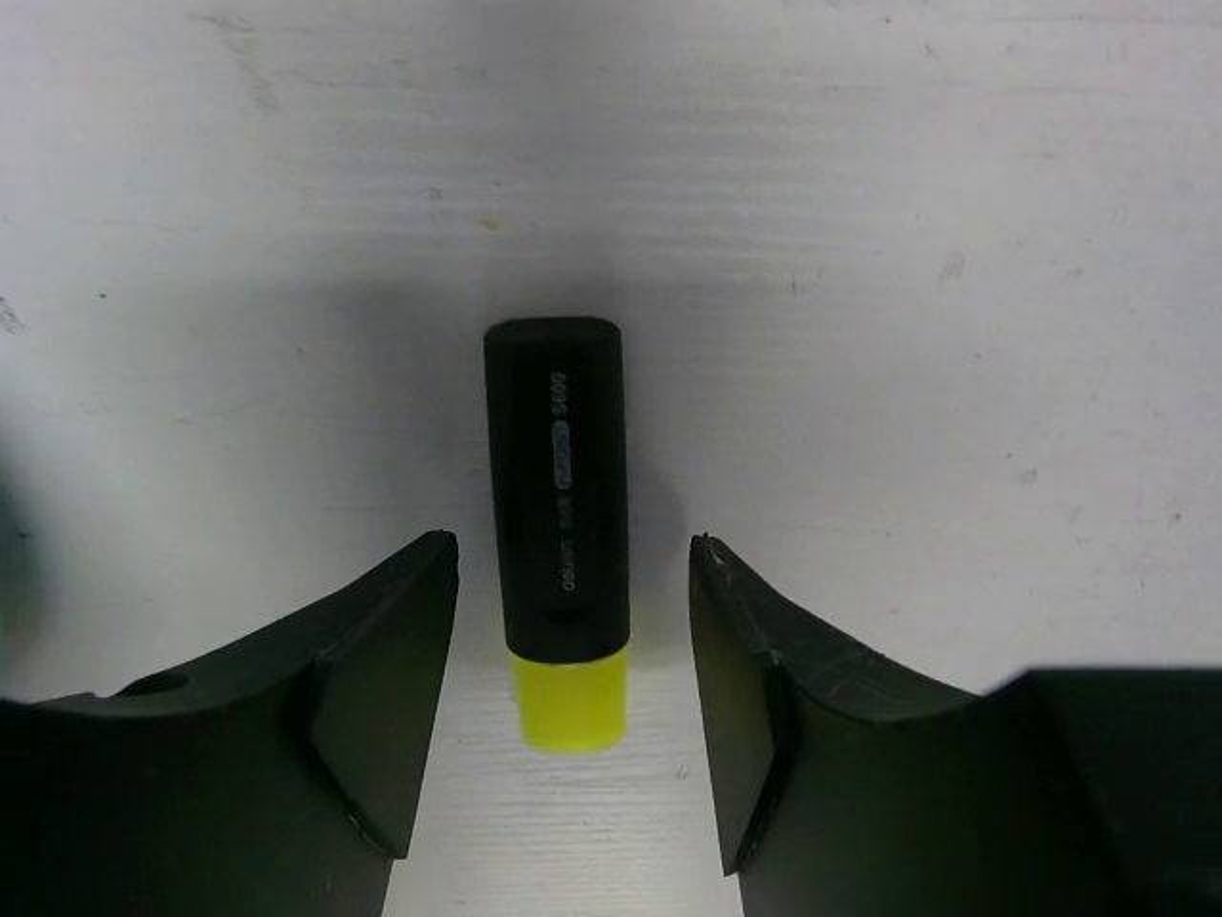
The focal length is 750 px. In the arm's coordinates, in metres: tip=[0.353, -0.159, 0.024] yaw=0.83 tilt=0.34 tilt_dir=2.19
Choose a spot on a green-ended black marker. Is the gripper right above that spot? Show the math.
Green-ended black marker: pixel (554, 371)
Spot straight below the gripper: (569, 550)
Error right in the picture ~ -0.002 m
Error up in the picture ~ 0.039 m
Picture right, in the arm's axes = (cos(yaw), sin(yaw)) = (cos(0.83), sin(0.83)) = (0.675, 0.738)
Picture up, in the arm's axes = (-sin(yaw), cos(yaw)) = (-0.738, 0.675)
Move = error right * picture right + error up * picture up = -0.002 * (0.675, 0.738) + 0.039 * (-0.738, 0.675) = (-0.030, 0.025) m
Goal = tip + move = (0.353, -0.159) + (-0.030, 0.025) = (0.323, -0.134) m
Distance to move = sqrt((-0.030)**2 + 0.025**2) = 0.039 m
Lined up (within 0.02 m)? 0.039 >= 0.02, so no
